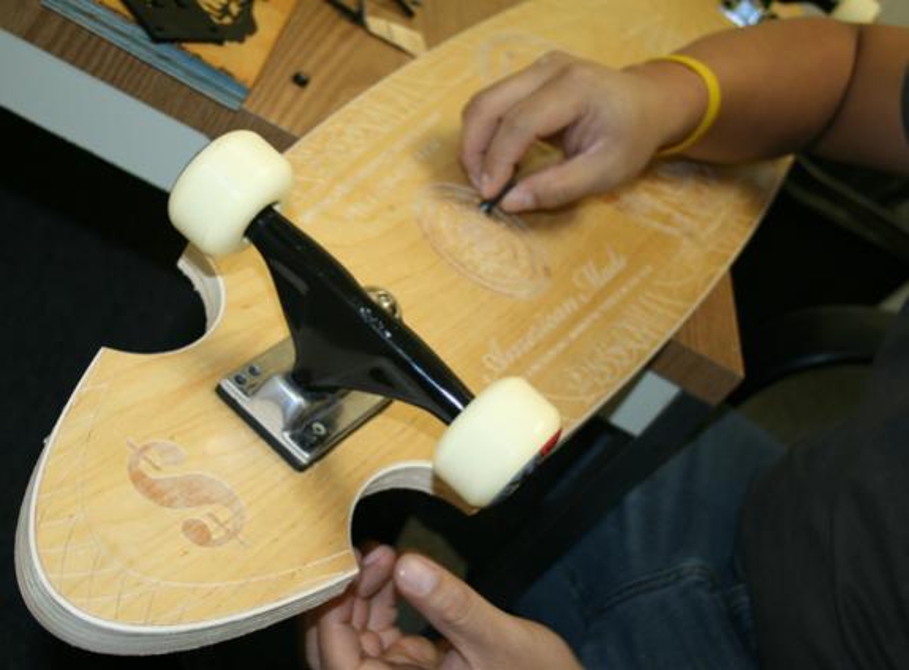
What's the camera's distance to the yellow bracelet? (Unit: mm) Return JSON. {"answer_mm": 946}
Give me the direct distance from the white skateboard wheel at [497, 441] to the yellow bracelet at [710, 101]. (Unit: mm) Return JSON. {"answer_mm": 409}
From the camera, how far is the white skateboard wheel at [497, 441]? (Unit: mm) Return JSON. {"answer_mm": 643}
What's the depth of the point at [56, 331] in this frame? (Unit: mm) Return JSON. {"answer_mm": 1286}
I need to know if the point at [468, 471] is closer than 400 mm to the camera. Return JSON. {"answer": false}
